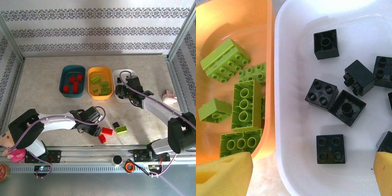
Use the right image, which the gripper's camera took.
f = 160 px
The three-part move needed to put the fingertips on the orange-yellow tray located at column 269, row 49 is 0.049 metres to the left, 0.045 metres up and 0.122 metres forward.
The side of the gripper that the white tray located at column 296, row 123 is on is the left.
The estimated depth of the white tray located at column 296, row 123 from the camera is 0.194 metres.
